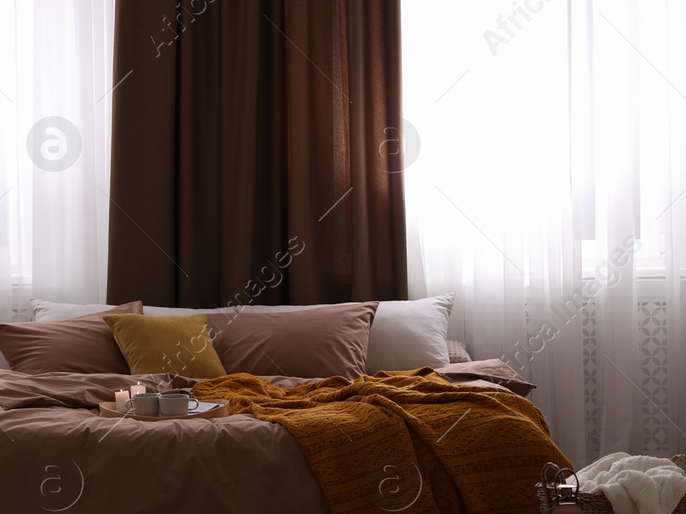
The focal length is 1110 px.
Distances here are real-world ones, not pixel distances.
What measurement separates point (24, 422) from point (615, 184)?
267 cm

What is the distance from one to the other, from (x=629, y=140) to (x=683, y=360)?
0.91m

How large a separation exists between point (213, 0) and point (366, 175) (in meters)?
0.95

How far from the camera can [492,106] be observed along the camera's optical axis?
4.62 meters

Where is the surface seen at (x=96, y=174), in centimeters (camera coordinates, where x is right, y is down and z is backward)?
(-102, -35, -455)

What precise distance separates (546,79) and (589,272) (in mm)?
809

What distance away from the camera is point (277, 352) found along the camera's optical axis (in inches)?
155

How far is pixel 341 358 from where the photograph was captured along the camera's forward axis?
12.9 ft

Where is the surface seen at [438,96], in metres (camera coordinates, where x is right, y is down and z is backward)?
(0.39, -0.65, -4.64)

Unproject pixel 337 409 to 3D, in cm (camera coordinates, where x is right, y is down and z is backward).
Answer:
(-2, 44, -322)

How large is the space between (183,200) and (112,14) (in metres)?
0.84

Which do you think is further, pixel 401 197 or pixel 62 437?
pixel 401 197

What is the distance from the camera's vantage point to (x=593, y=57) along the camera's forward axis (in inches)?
183

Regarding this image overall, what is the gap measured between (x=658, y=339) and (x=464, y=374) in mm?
1291

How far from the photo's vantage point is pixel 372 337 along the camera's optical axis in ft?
13.6

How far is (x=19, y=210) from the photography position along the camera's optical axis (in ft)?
14.7

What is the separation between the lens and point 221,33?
455 cm

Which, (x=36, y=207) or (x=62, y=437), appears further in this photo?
(x=36, y=207)

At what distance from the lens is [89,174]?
4.54 meters

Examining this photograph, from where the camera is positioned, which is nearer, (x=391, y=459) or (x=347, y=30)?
(x=391, y=459)

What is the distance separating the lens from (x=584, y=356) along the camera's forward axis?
15.2 ft
